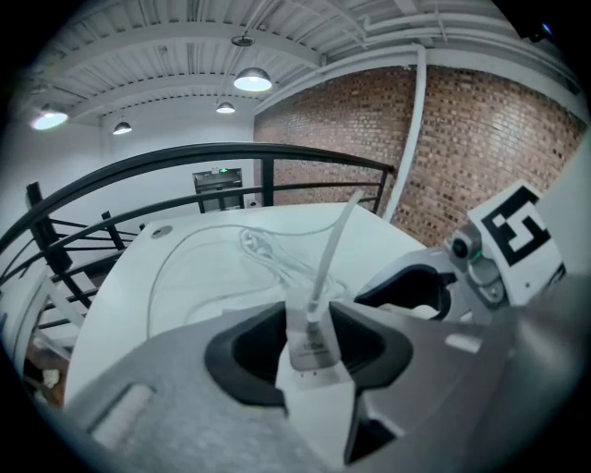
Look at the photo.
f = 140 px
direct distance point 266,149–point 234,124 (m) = 5.039
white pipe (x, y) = 411,128
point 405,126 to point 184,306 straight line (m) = 2.174
